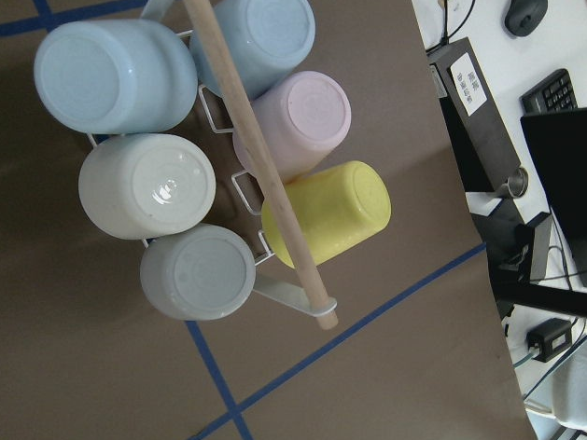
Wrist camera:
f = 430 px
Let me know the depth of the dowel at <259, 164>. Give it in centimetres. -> Its depth is about 25.8 centimetres.
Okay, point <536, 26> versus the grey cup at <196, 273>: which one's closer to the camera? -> The nearer one is the grey cup at <196, 273>.
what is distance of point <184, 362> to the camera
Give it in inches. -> About 16.5 inches.
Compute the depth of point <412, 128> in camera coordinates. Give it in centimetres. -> The camera is 54.1 centimetres from point <412, 128>.
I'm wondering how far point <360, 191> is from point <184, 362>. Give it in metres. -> Approximately 0.247 metres.
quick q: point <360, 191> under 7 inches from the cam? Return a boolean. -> False
